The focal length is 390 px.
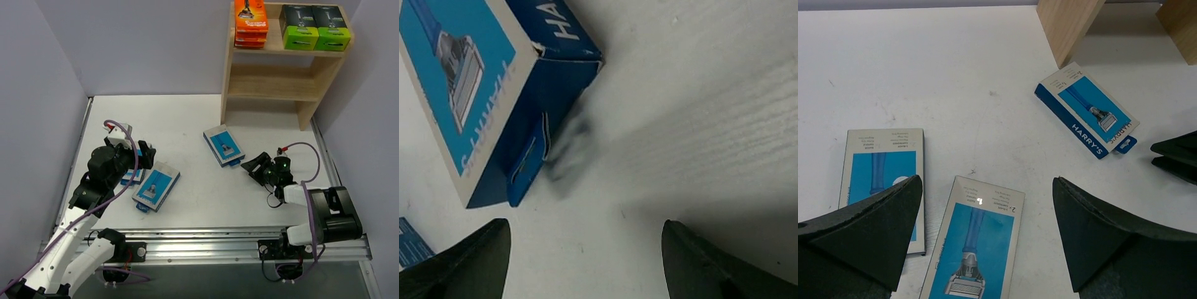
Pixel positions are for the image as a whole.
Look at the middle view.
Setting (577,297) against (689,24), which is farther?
(577,297)

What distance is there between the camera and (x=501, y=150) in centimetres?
18.5

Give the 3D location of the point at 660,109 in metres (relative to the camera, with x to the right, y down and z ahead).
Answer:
(0.024, -0.015, 0.151)

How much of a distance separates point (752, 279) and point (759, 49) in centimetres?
7.1

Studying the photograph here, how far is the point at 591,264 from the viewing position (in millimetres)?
192

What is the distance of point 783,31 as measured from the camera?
0.377ft

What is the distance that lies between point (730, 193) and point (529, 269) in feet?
0.492

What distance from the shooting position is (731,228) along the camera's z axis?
13.3 centimetres

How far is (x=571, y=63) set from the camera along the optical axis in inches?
6.25

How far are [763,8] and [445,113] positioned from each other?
0.172 m

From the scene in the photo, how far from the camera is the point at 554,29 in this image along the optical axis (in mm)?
159

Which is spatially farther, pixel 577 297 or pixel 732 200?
pixel 577 297

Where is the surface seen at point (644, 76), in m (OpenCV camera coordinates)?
(0.018, -0.028, 0.154)

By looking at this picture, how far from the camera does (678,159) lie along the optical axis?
0.481 ft

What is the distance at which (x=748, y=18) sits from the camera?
0.122 meters

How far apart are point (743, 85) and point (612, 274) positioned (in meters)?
0.105

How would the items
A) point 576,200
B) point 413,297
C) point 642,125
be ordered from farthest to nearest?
point 576,200 > point 642,125 > point 413,297

